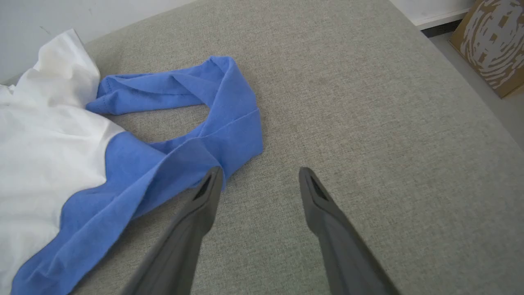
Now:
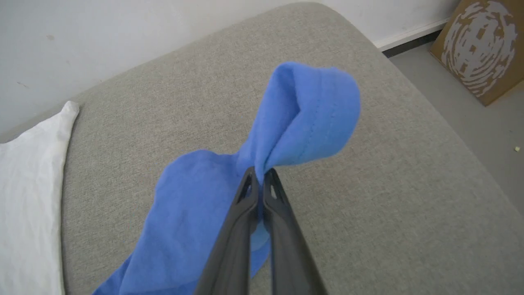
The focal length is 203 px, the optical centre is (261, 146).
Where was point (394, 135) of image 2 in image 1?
[409, 72]
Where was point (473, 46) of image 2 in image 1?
[494, 34]
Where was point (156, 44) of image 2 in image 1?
out of view
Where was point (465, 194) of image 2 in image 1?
[478, 127]
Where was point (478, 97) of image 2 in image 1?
[495, 89]
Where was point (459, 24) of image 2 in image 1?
[481, 12]
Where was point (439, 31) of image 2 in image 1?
[459, 21]
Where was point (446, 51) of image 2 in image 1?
[466, 40]
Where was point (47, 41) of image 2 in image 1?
out of view
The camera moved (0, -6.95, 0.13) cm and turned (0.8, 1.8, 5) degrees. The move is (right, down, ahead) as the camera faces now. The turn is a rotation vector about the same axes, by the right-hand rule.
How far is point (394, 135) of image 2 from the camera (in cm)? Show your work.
Match in image 1: (409, 72)
Lens distortion: small
Corrected for the turn = (409, 72) rotated by (-0.8, -1.8, -5) degrees = (392, 65)
Parallax in y = 65 − 135 = -70 px
Pixels from centre = 65 − 146 = -81 px
Depth = (focal length × move down − pixels from centre × move ahead) / parallax = (203 × (-6.95) − (-81) × 0.13) / (-70) = (-1410.85 − (-10.53)) / (-70) = -1400.32 / (-70) = 20.0 cm
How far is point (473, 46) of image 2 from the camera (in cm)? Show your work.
Match in image 1: (494, 34)
Lens distortion: too large to triangulate
Depth by eye ≈ 51.3 cm
